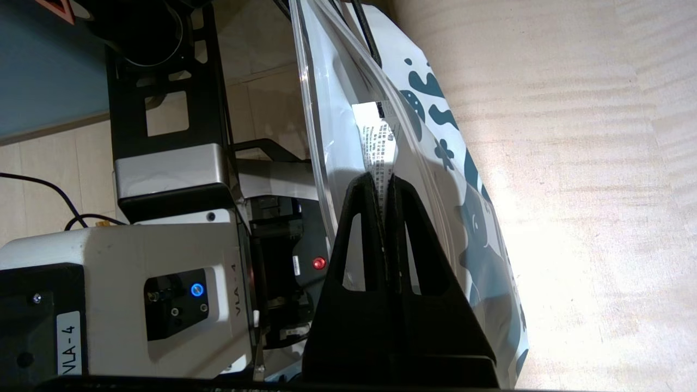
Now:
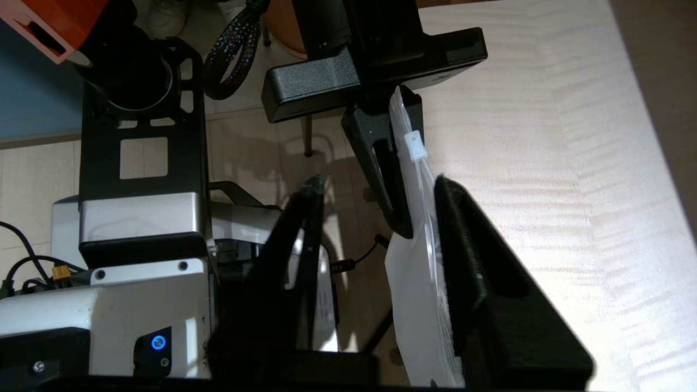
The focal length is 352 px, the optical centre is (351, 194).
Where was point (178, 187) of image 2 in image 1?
[199, 139]
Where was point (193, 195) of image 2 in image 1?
[214, 146]
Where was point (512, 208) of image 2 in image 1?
[545, 117]
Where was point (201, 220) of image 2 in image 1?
[224, 171]
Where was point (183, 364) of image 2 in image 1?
[216, 308]
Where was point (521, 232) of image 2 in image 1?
[557, 146]
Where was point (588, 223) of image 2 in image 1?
[650, 128]
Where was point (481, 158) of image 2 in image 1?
[503, 60]
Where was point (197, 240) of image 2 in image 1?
[222, 191]
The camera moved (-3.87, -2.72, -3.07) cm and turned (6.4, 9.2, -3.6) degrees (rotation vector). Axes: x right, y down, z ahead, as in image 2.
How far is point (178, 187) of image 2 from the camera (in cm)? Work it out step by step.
Match in image 1: (199, 139)
Lens distortion: small
Corrected for the turn = (199, 139) rotated by (-6.4, -9.2, 3.6) degrees = (132, 164)
Disparity in x = 132 - 178 = -46 px
Pixels from centre = 132 - 351 = -219 px
Depth = (focal length * move right - pixels from centre * move ahead) / disparity = (352 * (-3.87) - (-219) * (-3.07)) / (-46) = (-1362.24 - 672.33) / (-46) = -2034.57 / (-46) = 44.2 cm
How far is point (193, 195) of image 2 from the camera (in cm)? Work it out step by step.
Match in image 1: (214, 146)
Lens distortion: small
Corrected for the turn = (214, 146) rotated by (-6.4, -9.2, 3.6) degrees = (148, 173)
Disparity in x = 148 - 193 = -45 px
Pixels from centre = 148 - 351 = -203 px
Depth = (focal length * move right - pixels from centre * move ahead) / disparity = (352 * (-3.87) - (-203) * (-3.07)) / (-45) = (-1362.24 - 623.21) / (-45) = -1985.45 / (-45) = 44.1 cm
